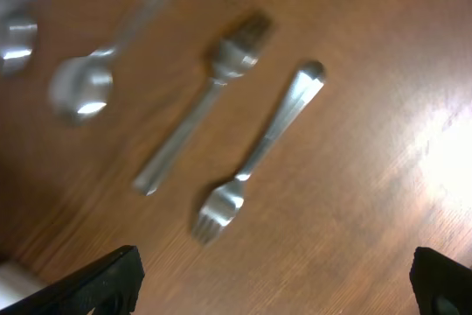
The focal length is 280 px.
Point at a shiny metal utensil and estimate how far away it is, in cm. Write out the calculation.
Position in the image: (224, 202)
Endpoints: (198, 241), (318, 62)
Size in the image = sqrt((318 - 198)^2 + (241 - 62)^2) = 216 px
Actual size: about 18.7 cm
Distance from the camera = focal length * actual size / size in the image = 280 * 18.7 / 216 = 24.2 cm
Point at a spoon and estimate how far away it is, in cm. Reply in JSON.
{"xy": [81, 80], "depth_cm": 23.2}
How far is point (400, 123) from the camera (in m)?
0.245
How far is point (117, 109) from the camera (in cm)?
23.6
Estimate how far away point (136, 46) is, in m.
0.230
